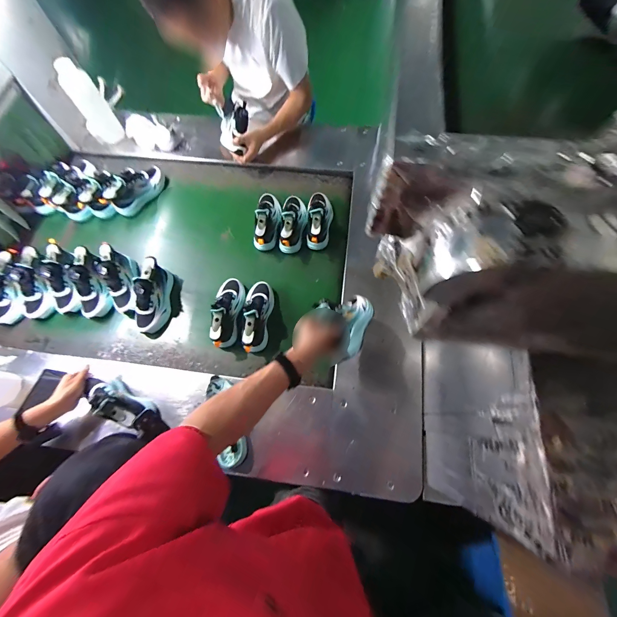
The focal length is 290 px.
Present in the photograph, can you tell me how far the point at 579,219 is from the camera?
0.21m

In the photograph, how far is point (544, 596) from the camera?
88.8 cm

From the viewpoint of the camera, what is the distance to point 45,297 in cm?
91.4

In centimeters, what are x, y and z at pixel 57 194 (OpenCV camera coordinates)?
(-85.9, -39.1, 97.9)

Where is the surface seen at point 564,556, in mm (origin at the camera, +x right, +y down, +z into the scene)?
(284, 275, 316)

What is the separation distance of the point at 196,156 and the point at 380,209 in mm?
1079

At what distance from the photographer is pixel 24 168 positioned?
1.00 meters

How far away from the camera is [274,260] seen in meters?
1.00

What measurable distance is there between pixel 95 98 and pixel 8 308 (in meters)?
0.80

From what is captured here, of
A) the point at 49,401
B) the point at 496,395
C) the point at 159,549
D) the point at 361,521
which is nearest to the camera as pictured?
the point at 159,549

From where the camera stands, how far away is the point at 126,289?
2.936 feet

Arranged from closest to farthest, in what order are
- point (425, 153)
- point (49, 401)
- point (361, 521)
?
point (425, 153)
point (49, 401)
point (361, 521)

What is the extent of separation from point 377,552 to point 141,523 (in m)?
1.51

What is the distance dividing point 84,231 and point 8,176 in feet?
0.90

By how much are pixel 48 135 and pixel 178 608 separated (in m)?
1.44

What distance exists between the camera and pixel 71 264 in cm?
87.4

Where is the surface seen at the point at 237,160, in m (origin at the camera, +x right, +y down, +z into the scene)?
(-0.256, -0.534, 1.034)

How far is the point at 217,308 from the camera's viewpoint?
78.8 cm

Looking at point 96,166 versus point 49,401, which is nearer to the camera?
point 49,401

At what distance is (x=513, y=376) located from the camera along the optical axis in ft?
1.40

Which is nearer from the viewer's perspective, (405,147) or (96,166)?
(405,147)

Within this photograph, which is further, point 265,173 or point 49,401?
point 265,173

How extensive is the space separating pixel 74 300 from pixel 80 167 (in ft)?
1.83
